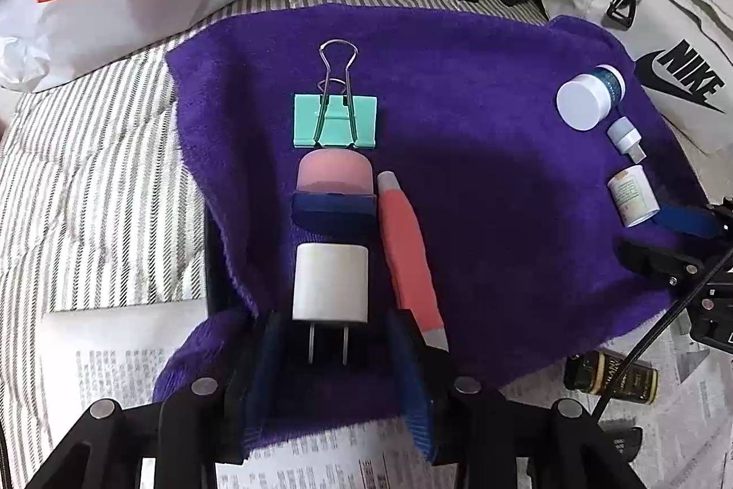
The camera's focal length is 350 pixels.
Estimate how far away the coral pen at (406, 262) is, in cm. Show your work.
Real size ~ 1.6 cm
Opposite edges: (389, 267), (426, 257)
Apparent size = sqrt((426 - 389)**2 + (267 - 257)**2) = 38 px
Depth = focal length * real size / apparent size = 350 * 1.6 / 38 = 14.7 cm
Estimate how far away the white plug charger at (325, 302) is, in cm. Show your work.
Real size ~ 2.6 cm
Opposite edges: (292, 302), (367, 304)
Apparent size = sqrt((367 - 292)**2 + (304 - 302)**2) = 75 px
Depth = focal length * real size / apparent size = 350 * 2.6 / 75 = 12.1 cm
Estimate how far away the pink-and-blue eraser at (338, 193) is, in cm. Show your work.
Real size ~ 3.4 cm
Opposite edges: (294, 193), (373, 193)
Apparent size = 373 - 294 = 79 px
Depth = focal length * real size / apparent size = 350 * 3.4 / 79 = 15.1 cm
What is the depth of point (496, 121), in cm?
19.4
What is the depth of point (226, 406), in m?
0.066
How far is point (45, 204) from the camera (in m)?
0.160
